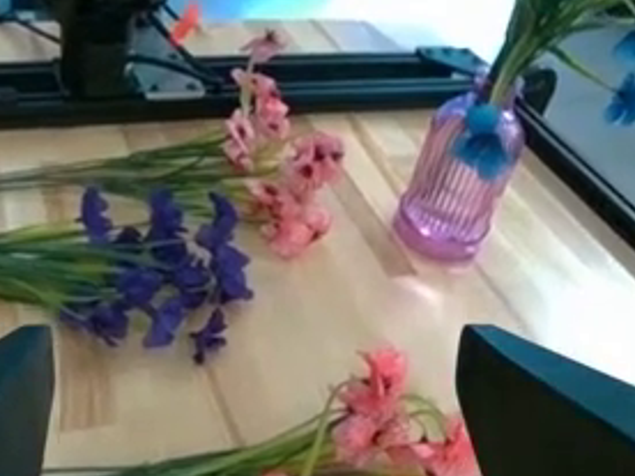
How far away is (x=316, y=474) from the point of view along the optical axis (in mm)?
371

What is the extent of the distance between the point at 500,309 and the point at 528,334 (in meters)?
0.025

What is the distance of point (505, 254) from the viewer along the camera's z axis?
22.17 inches

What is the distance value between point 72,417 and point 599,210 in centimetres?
44.5

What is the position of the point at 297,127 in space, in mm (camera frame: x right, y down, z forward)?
(-19, -93, 635)

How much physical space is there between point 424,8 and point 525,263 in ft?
8.897

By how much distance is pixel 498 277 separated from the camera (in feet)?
1.771

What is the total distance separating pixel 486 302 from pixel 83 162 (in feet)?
0.984

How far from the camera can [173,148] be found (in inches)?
21.69

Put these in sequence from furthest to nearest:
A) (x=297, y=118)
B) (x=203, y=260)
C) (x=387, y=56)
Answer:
(x=387, y=56) → (x=297, y=118) → (x=203, y=260)

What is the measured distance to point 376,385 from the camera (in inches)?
13.59

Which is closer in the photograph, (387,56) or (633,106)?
(633,106)

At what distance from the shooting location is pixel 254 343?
44.0 cm

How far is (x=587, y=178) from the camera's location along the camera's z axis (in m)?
0.642

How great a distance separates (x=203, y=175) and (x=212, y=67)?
144 millimetres

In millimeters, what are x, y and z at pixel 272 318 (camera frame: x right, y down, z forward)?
(-29, 49, 459)

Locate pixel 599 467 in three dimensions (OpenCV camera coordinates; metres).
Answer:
(0.029, 0.024, 0.082)

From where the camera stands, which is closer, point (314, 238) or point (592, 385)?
point (592, 385)

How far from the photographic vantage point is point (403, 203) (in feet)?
1.815

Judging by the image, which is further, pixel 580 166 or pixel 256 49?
pixel 580 166

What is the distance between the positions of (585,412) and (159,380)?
0.345 metres

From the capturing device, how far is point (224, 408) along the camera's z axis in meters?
0.400

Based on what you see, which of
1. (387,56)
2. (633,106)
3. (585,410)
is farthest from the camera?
(387,56)
